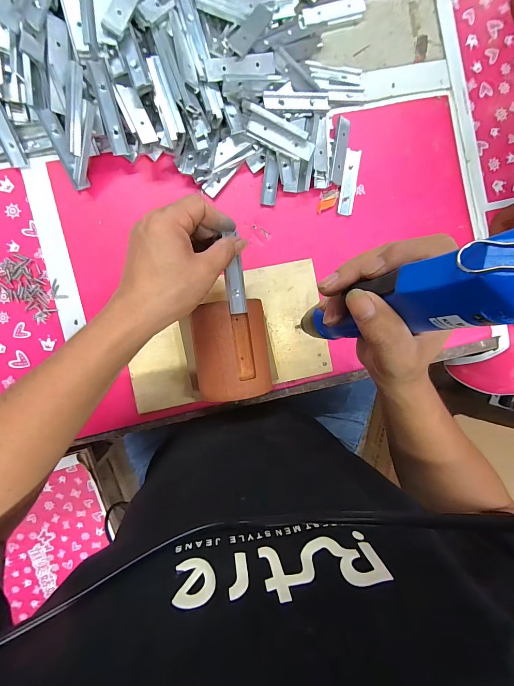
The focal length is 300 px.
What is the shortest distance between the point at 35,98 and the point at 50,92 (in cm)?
1.8

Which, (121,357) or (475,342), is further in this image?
(475,342)

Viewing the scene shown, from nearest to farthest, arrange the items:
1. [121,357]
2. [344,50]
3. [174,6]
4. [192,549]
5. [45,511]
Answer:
[192,549] → [121,357] → [174,6] → [344,50] → [45,511]

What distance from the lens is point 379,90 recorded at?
0.39 metres

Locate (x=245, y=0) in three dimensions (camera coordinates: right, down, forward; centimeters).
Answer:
(-1.2, -37.8, 33.6)

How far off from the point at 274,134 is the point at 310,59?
13.4 cm

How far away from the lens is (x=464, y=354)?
1.370 ft

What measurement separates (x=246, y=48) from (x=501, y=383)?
63.2 centimetres

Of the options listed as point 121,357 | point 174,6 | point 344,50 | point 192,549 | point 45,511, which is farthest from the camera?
point 45,511

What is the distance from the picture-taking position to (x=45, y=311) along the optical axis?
359 mm

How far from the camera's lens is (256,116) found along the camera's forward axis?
338 mm

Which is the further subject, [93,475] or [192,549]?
[93,475]

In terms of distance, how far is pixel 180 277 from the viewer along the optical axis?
0.744 feet

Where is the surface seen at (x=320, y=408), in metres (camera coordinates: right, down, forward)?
(0.098, 0.102, 0.472)

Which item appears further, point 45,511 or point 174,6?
point 45,511

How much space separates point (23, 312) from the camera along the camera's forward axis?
35.6cm

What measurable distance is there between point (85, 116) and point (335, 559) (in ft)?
1.46

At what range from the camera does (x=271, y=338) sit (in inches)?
14.91

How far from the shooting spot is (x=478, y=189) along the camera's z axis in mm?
407

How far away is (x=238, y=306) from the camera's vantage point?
297mm

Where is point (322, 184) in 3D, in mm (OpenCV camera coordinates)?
(81, -196, 376)

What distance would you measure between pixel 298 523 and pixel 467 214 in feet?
1.43

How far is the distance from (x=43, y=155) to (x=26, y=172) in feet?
0.09
